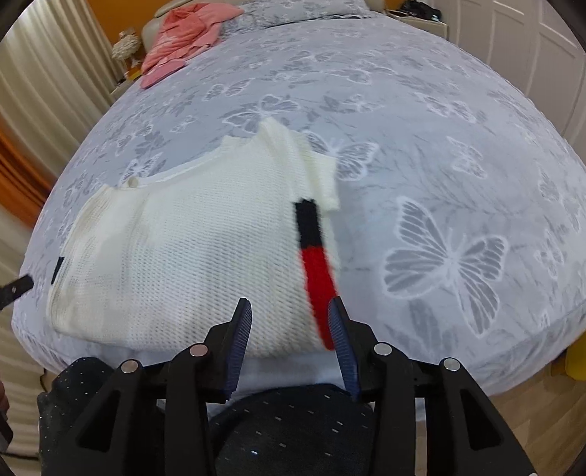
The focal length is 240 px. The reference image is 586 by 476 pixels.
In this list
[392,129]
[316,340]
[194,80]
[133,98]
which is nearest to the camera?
[316,340]

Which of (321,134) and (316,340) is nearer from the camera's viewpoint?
(316,340)

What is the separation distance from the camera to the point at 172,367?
0.207ft

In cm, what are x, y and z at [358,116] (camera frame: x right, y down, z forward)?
(10.2, -18.9, 32.7)

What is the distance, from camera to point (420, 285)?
0.623 ft

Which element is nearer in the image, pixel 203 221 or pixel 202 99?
pixel 203 221

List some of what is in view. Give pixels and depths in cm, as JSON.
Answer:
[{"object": "sweater", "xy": [196, 257], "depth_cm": 21.0}]

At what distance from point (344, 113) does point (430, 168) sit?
6.53 inches

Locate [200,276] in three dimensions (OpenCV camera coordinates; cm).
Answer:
(-8.2, 3.3, 19.8)

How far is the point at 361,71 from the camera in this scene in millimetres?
423

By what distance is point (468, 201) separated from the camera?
0.22 m

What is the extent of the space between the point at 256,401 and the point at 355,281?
0.13m

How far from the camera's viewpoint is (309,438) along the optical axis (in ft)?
0.37

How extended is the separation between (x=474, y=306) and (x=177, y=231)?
1.009 feet

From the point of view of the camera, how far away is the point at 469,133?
0.28 metres

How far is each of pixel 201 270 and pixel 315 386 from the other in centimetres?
13.9

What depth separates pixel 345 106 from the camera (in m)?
0.35

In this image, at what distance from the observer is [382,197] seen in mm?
245
